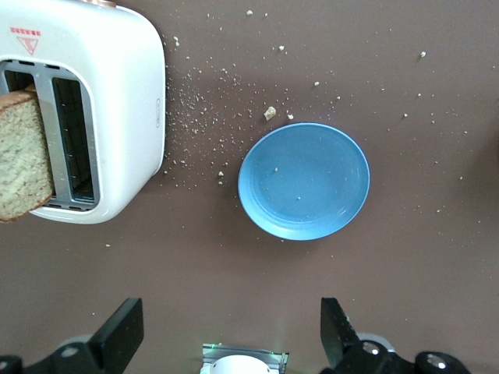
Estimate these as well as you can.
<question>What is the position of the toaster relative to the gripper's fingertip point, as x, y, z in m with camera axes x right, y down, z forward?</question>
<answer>(-0.128, -0.178, 0.092)</answer>
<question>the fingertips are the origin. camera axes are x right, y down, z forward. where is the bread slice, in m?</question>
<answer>(-0.208, -0.067, 0.126)</answer>
